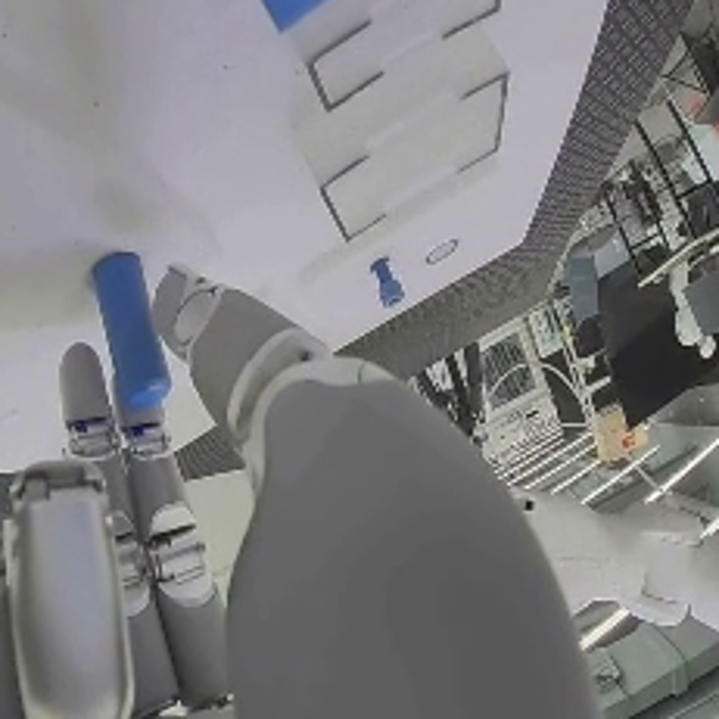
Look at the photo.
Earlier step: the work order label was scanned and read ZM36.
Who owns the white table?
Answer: Can't tell from the photo.
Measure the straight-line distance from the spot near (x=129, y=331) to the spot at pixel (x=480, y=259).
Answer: 11.6 in
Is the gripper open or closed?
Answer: The gripper's fingers are partly closed around a blue cylinder.
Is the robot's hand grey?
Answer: Yes, the robot's hand is grey.
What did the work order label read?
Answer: The work order label read ZM36.
